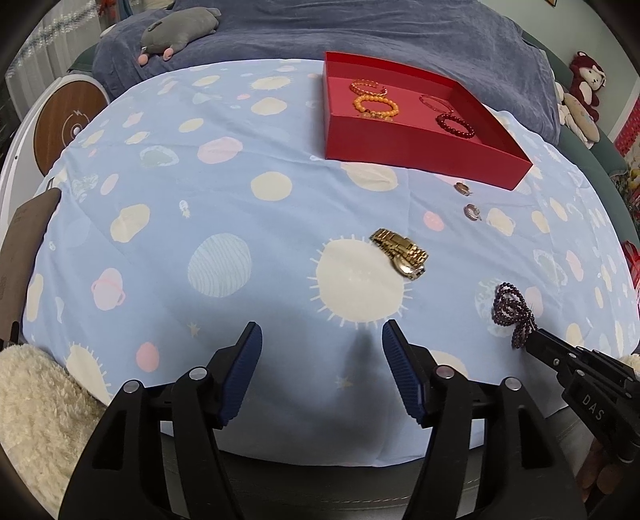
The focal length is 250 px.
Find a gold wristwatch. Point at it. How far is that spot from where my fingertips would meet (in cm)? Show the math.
Where the fingertips would meet: at (319, 324), depth ~ 13.1 cm
Gold wristwatch: at (407, 257), depth ~ 16.4 cm
Forward = object depth - fingertip depth = 16.4 - 13.1 = 3.3 cm
Right of the fingertips ~ 6.1 cm
Down from the fingertips ~ -3.7 cm
Distance = sqrt(forward**2 + right**2 + down**2) = sqrt(3.3**2 + 6.1**2 + (-3.7)**2) = 7.9 cm
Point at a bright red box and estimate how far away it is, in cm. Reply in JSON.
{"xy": [412, 141], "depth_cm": 19.1}
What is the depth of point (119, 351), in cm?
11.9
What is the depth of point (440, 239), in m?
0.183
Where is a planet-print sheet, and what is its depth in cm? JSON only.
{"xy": [203, 215], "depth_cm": 17.5}
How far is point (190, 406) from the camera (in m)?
0.057
